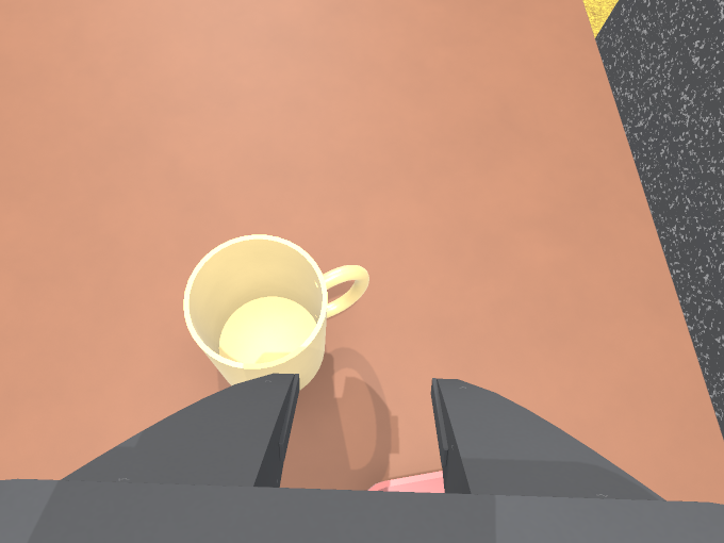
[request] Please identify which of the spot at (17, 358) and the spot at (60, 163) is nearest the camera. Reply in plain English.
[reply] the spot at (17, 358)
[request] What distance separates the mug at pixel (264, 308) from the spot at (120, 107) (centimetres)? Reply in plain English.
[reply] Just about 23.5 cm.
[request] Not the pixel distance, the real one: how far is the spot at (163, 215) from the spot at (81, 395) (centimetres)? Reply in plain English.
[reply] They're about 15.4 cm apart.
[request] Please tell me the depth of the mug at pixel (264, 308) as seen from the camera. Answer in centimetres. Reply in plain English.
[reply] Somewhere near 42.9 cm.
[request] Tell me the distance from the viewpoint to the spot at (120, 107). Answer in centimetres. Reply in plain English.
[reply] Depth: 49.3 cm.
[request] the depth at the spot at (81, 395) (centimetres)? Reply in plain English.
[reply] Looks like 39.8 cm.
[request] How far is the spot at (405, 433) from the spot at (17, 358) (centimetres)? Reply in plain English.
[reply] Roughly 29.2 cm.
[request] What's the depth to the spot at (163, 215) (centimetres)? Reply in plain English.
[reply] 45.7 cm.
